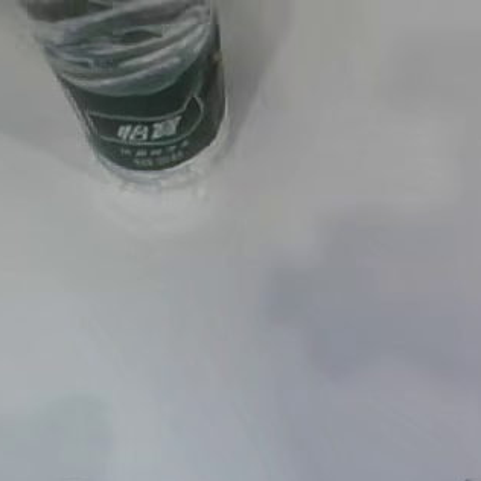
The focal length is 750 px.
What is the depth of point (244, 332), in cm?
31.0
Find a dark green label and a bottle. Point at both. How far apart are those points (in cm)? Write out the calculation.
Dark green label: at (148, 133), depth ≈ 27.1 cm
Bottle: at (134, 64), depth ≈ 23.7 cm
Gap across the image ≈ 1.2 cm
Depth gap = 27.1 - 23.7 = 3.4 cm
Distance = sqrt(gap across the image^2 + depth gap^2) = sqrt(1.2^2 + 3.4^2) = 3.6 cm
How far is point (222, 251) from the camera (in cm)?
31.9
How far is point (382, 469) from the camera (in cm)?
29.5
